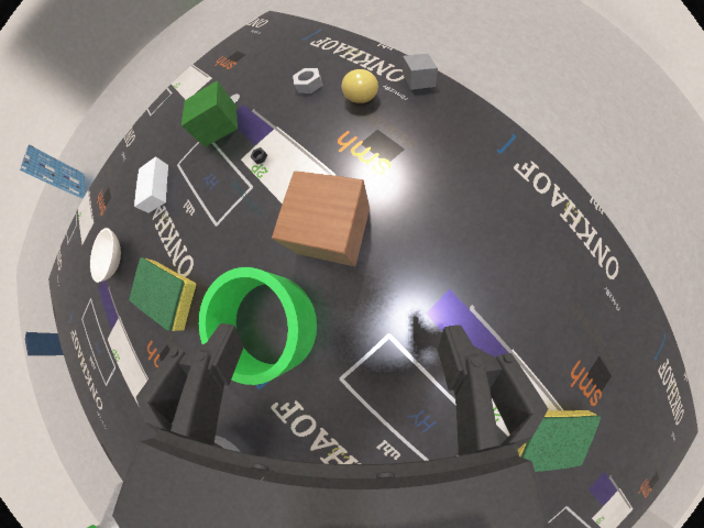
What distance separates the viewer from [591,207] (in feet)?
0.656

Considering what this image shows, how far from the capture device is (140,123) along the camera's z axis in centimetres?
33.6

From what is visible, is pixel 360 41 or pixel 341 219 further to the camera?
pixel 360 41

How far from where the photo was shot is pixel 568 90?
0.955 meters

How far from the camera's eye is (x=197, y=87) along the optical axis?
1.049 ft

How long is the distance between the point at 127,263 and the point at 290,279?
267 mm

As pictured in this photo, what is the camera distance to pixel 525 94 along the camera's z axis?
0.987 metres

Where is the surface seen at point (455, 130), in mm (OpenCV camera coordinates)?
(109, -141, 237)

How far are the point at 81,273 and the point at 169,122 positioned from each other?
319mm

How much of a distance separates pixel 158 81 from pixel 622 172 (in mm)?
3525

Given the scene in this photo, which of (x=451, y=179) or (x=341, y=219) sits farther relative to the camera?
(x=451, y=179)

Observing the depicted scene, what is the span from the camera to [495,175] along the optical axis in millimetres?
223

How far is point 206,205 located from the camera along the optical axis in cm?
26.5

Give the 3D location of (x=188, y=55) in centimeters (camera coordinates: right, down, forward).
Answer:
(-148.8, -189.9, 151.9)

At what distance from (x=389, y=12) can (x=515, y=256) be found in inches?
80.83

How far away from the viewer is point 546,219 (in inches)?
8.17

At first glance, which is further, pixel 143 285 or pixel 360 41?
pixel 360 41
